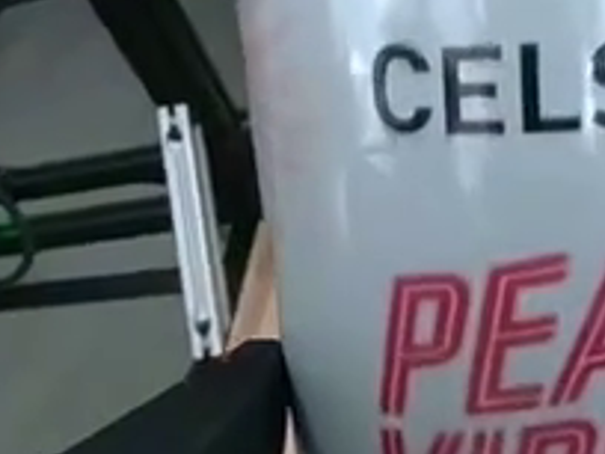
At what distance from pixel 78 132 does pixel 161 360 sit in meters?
0.87

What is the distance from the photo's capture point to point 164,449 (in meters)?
0.08

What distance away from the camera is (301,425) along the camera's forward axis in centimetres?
10.5

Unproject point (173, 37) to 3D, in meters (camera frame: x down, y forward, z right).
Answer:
(-0.109, 0.572, -0.071)

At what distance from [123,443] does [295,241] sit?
0.03 meters

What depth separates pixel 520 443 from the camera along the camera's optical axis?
0.09 m

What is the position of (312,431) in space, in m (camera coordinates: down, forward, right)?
(0.021, 0.102, 0.002)

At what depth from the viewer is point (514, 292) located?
0.272 ft

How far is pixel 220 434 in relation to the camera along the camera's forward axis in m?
0.09

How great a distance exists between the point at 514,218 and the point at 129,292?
6.447ft

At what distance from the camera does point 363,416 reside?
0.307 ft

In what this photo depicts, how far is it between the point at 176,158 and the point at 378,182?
52.7 cm

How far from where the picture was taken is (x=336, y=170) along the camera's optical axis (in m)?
0.09

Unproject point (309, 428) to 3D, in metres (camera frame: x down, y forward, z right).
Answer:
(0.021, 0.102, 0.001)

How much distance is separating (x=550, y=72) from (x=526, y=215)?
0.01m

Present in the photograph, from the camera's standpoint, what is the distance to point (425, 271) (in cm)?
8.5

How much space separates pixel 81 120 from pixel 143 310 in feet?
2.53

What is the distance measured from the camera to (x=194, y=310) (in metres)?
0.61
